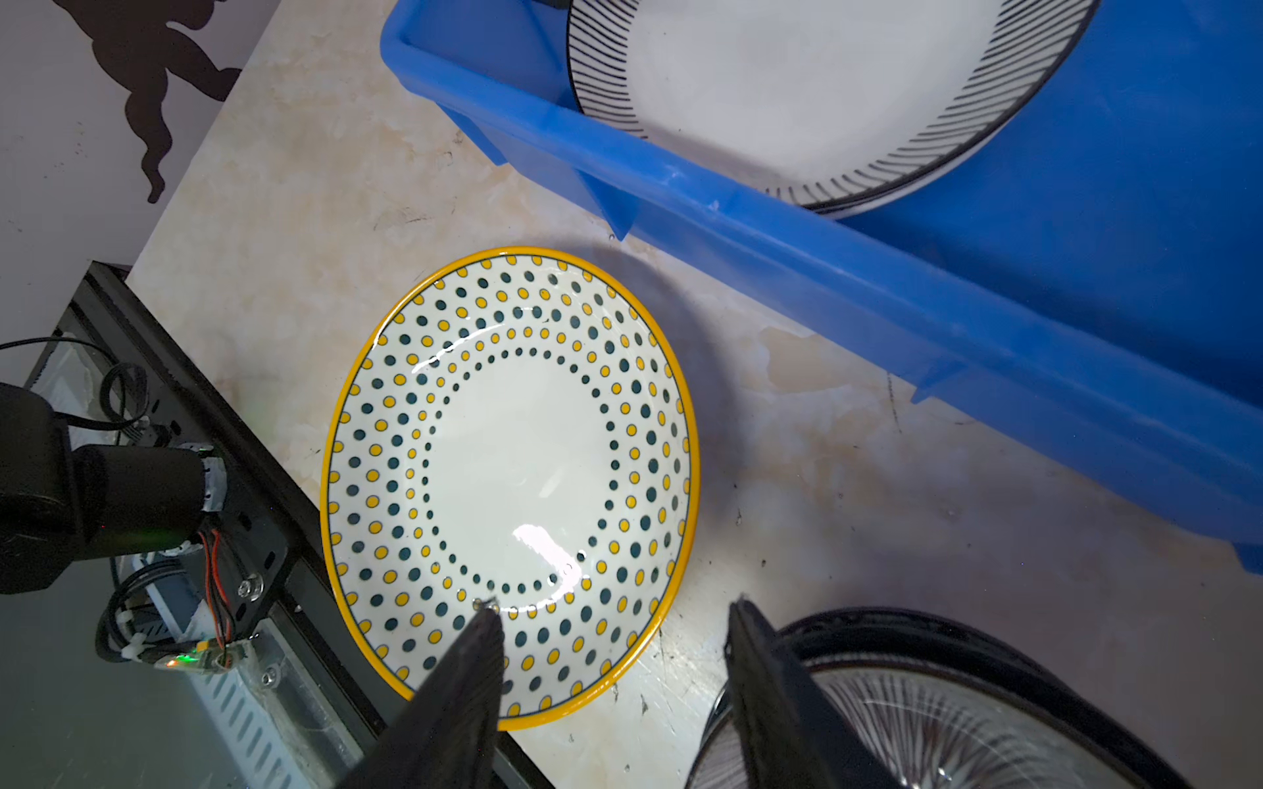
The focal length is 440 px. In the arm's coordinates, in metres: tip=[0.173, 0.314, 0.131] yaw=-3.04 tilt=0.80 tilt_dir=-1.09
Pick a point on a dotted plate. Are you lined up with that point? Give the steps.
Dotted plate: at (510, 458)
Going straight down, the gripper lands at: (686, 569)
Offset right in the image ≈ -0.100 m
Offset up in the image ≈ 0.045 m
Image right, in the arm's axes = (cos(yaw), sin(yaw)) = (cos(-3.04), sin(-3.04)) = (-0.995, -0.101)
Image up, in the arm's axes = (-sin(yaw), cos(yaw)) = (0.101, -0.995)
Move = offset right × image right + offset up × image up = -0.100 × (-0.995, -0.101) + 0.045 × (0.101, -0.995) = (0.104, -0.035) m
Goal = tip + move = (0.173, 0.314) + (0.104, -0.035) = (0.277, 0.279) m
Distance to move = √(0.104² + (-0.035)²) = 0.110 m
Lined up (within 0.02 m)? 0.110 ≥ 0.02, so no
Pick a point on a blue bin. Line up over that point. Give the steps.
Blue bin: at (1050, 288)
Going straight down, the gripper lands at: (686, 569)
Offset right in the image ≈ 0.144 m
Offset up in the image ≈ 0.098 m
Image right, in the arm's axes = (cos(yaw), sin(yaw)) = (cos(-3.04), sin(-3.04)) = (-0.995, -0.101)
Image up, in the arm's axes = (-sin(yaw), cos(yaw)) = (0.101, -0.995)
Move = offset right × image right + offset up × image up = 0.144 × (-0.995, -0.101) + 0.098 × (0.101, -0.995) = (-0.133, -0.112) m
Goal = tip + move = (0.173, 0.314) + (-0.133, -0.112) = (0.040, 0.202) m
Distance to move = √((-0.133)² + (-0.112)²) = 0.174 m
Lined up before moving (within 0.02 m)? 0.174 ≥ 0.02, so no
